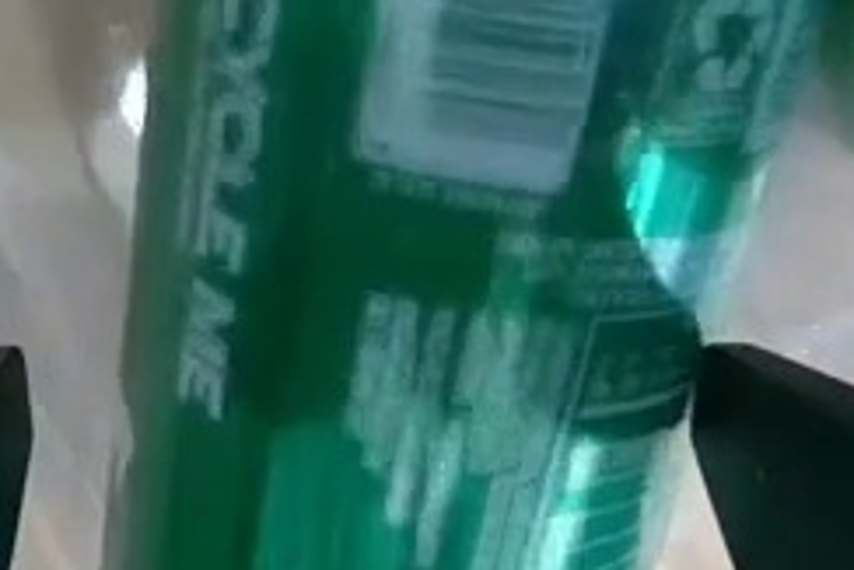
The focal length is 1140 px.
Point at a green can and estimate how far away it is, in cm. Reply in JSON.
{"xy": [442, 232], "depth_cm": 8.3}
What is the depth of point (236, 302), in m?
0.09
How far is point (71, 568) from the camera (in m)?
0.16
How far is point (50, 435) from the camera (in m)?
0.15
